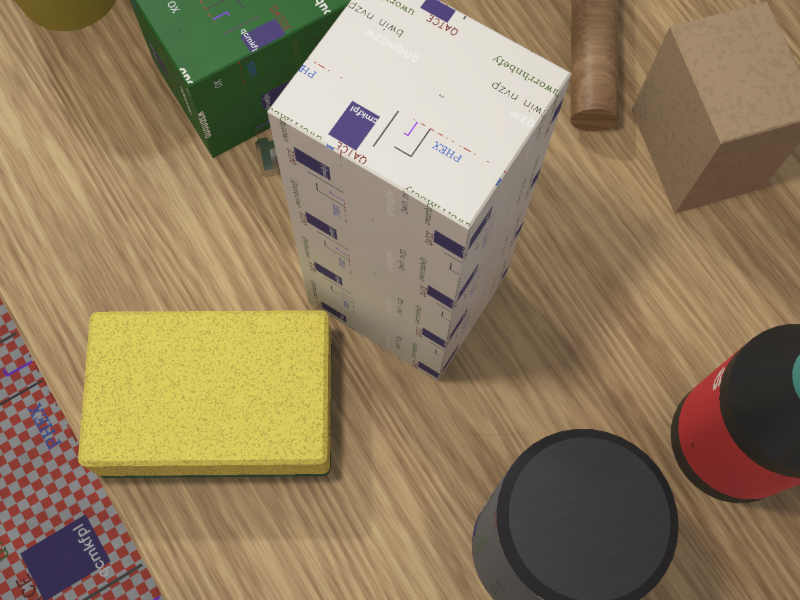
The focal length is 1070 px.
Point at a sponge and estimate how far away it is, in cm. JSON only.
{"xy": [207, 394], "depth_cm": 48.2}
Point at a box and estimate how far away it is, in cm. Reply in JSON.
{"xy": [412, 169], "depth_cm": 33.9}
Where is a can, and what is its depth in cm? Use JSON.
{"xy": [577, 522], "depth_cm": 38.3}
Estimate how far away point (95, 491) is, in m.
1.214
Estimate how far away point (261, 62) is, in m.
0.504
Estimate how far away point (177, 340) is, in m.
0.489
